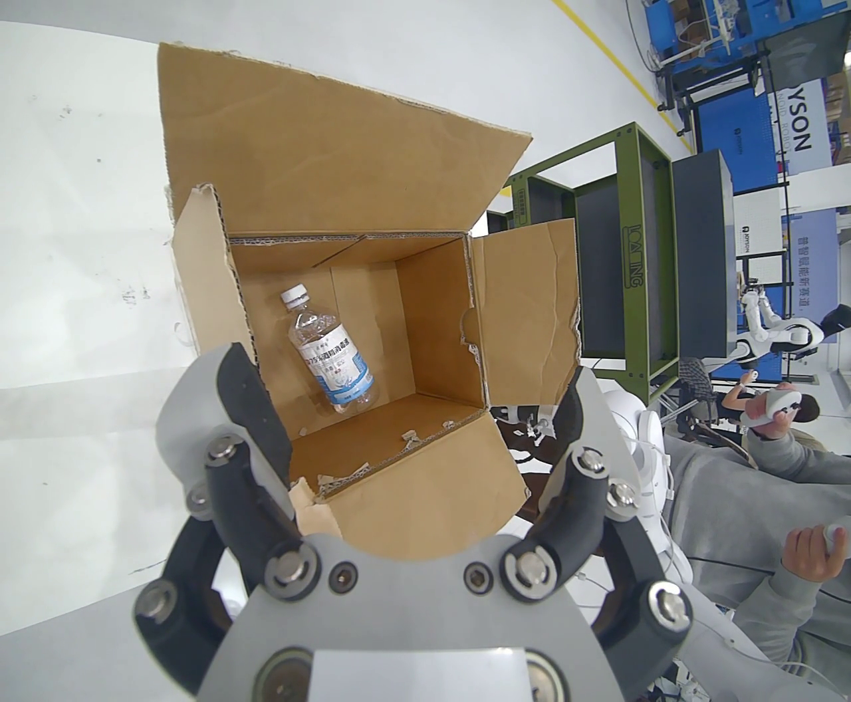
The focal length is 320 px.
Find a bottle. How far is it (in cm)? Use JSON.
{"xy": [328, 365], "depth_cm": 34.0}
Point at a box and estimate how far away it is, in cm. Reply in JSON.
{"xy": [320, 153], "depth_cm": 21.0}
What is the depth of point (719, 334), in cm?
107.7
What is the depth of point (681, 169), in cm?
108.3
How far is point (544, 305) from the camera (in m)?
0.383
